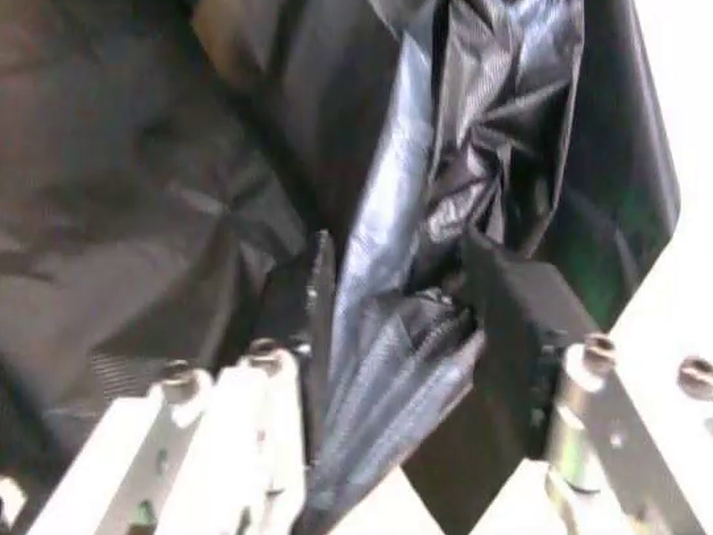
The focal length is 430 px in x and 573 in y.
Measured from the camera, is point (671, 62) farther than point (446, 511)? no
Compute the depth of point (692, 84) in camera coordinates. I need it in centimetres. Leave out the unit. 26.3
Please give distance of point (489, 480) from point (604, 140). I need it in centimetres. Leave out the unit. 20.2
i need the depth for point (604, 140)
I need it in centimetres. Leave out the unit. 24.5
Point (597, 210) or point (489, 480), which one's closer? point (597, 210)
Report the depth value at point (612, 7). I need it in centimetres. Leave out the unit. 23.3
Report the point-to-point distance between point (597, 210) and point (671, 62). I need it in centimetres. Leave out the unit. 8.8
